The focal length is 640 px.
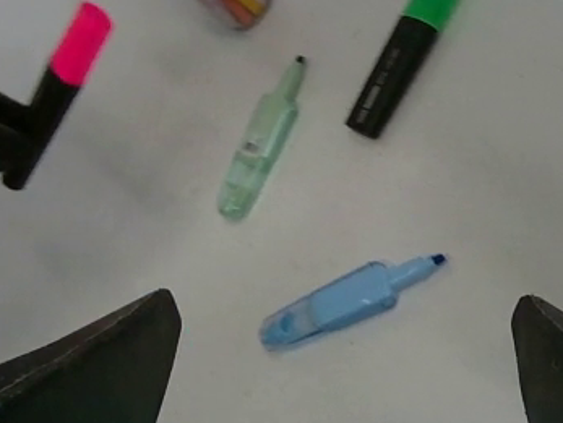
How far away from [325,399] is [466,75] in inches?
7.81

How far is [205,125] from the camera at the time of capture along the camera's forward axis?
18.17 inches

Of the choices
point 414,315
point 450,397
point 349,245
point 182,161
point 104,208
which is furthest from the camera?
point 104,208

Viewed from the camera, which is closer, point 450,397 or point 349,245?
point 450,397

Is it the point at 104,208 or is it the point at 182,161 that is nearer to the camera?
the point at 182,161

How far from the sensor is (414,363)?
0.321m

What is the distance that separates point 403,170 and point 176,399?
0.198m

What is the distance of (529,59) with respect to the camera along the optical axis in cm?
33.5

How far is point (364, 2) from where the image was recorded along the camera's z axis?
0.414 meters

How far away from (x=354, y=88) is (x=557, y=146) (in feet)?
0.442

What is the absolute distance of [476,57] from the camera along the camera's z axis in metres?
0.354

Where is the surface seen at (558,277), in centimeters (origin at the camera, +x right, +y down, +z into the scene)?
(13.4, 3.2, 29.2)

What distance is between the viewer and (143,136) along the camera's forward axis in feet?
1.623

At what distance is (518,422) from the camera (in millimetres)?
282

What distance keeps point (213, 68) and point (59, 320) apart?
21.4 centimetres

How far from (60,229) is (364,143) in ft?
0.858

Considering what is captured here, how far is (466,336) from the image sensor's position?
1.014ft

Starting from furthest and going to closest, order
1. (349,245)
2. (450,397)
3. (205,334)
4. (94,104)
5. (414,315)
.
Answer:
1. (94,104)
2. (205,334)
3. (349,245)
4. (414,315)
5. (450,397)

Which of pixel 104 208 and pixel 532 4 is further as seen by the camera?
pixel 104 208

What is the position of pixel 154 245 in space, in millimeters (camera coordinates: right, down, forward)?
(-85, 24, 453)

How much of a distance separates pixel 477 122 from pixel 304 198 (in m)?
0.115

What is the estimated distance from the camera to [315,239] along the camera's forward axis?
14.93 inches

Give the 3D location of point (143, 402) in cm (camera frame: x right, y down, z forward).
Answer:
(-2.7, 3.8, 13.0)
